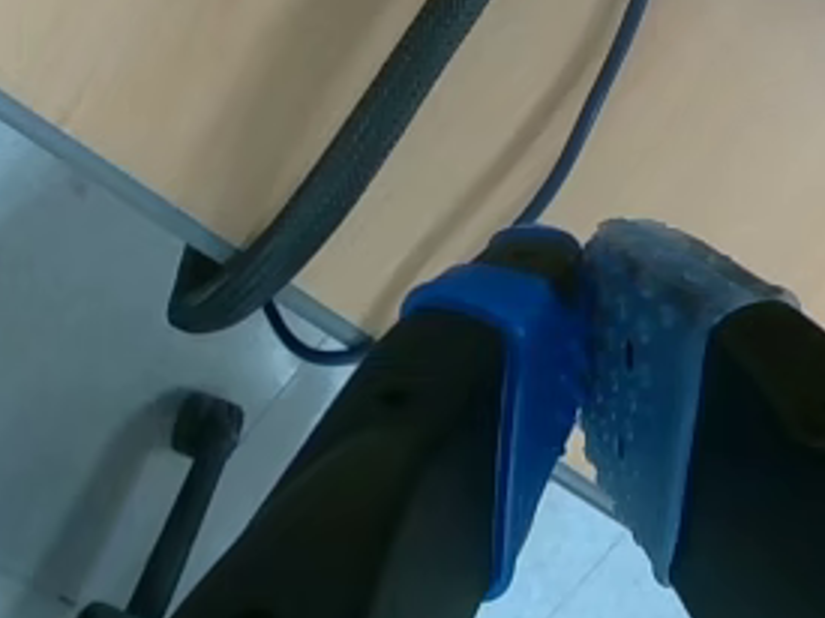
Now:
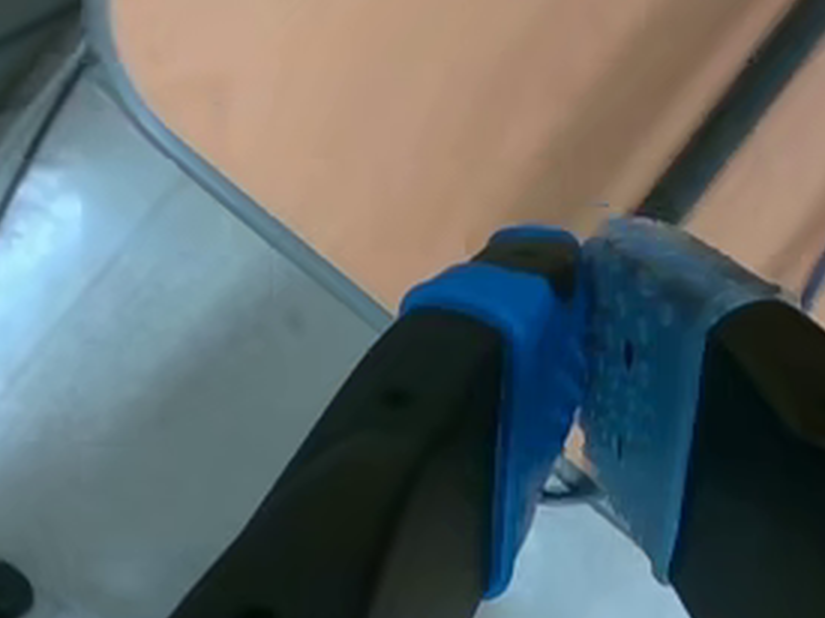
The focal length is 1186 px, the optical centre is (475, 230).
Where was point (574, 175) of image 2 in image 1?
[326, 31]
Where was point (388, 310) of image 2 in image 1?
[138, 180]
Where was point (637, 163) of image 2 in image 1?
[394, 6]
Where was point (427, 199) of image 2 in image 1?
[169, 57]
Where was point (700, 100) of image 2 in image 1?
out of view
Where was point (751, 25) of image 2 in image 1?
out of view
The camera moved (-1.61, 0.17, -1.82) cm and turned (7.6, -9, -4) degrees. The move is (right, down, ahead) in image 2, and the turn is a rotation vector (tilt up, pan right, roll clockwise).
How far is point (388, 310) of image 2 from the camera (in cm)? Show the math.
Same point in image 1: (138, 180)
Lens distortion: small
With the camera's turn undone = (138, 180) rotated by (-7.6, 9, 4) degrees = (331, 321)
Parallax in x = 331 - 388 = -57 px
Pixels from centre = 331 - 475 = -144 px
Depth = (focal length * move right - pixels from centre * move ahead) / parallax = (1186 * (-1.61) - (-144) * (-1.82)) / (-57) = (-1909.46 - 262.08) / (-57) = -2171.54 / (-57) = 38.1 cm
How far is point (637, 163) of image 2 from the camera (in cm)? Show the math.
Same point in image 1: (394, 6)
Lens distortion: small
With the camera's turn undone = (394, 6) rotated by (-7.6, 9, 4) degrees = (591, 167)
Parallax in x = 591 - 637 = -46 px
Pixels from centre = 591 - 475 = 116 px
Depth = (focal length * move right - pixels from centre * move ahead) / parallax = (1186 * (-1.61) - 116 * (-1.82)) / (-46) = (-1909.46 - (-211.12)) / (-46) = -1698.34 / (-46) = 36.9 cm
